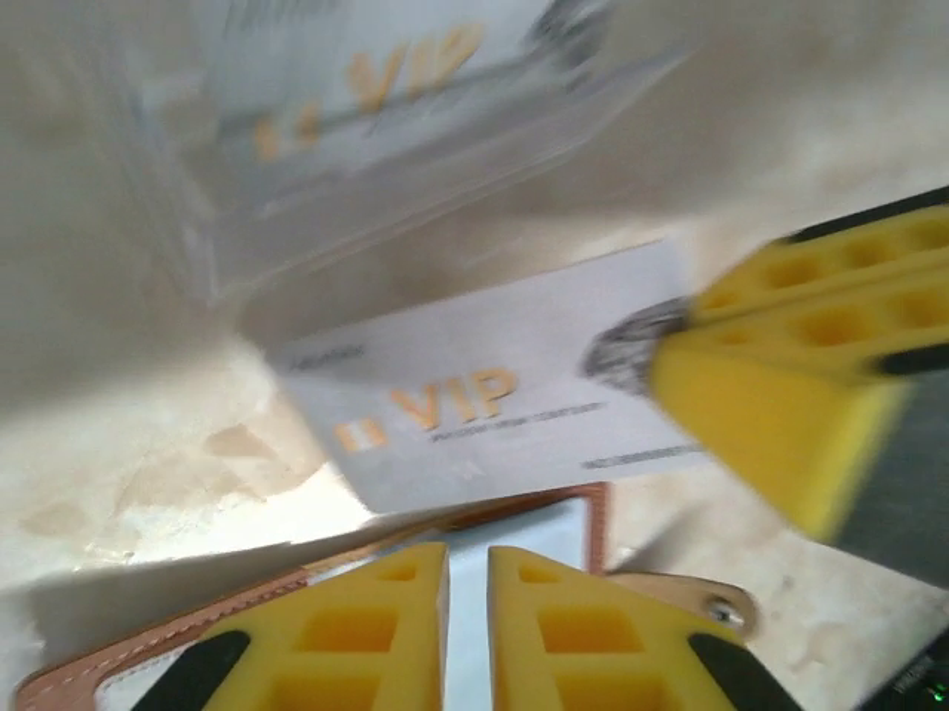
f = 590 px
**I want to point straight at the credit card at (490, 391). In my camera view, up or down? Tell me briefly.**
Up, toward the credit card at (490, 391).

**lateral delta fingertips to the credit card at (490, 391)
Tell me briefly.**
It's 0.004 m right.

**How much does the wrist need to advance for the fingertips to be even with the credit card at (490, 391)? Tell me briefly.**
About 0.039 m.

